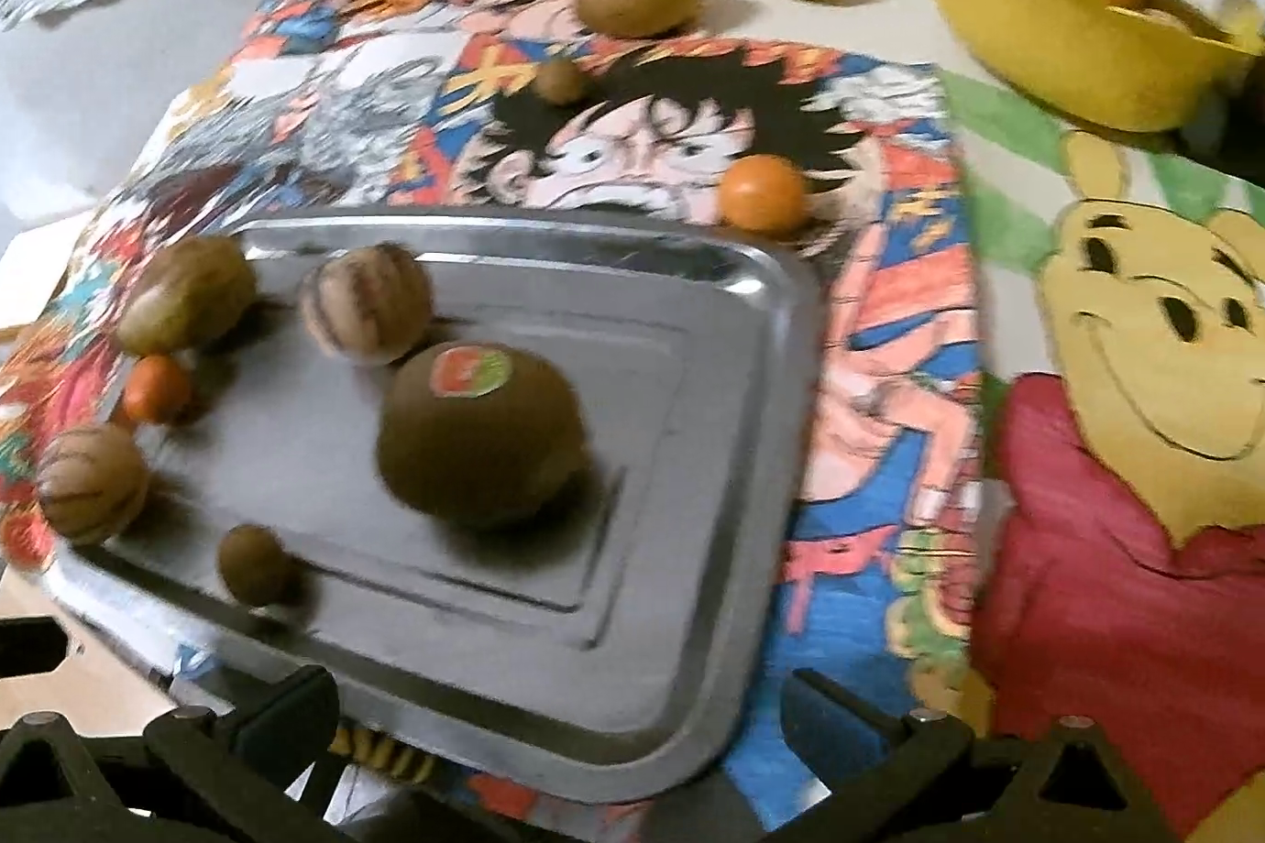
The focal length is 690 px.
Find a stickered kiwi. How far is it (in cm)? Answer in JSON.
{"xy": [478, 433], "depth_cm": 18.9}
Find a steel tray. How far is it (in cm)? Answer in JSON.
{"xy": [744, 391], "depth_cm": 22.4}
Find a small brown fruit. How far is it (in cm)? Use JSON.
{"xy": [255, 563], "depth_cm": 21.6}
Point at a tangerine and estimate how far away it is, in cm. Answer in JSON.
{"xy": [762, 192], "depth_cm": 22.9}
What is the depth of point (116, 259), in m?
0.347
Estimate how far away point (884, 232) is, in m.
0.229
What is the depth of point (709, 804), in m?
0.166
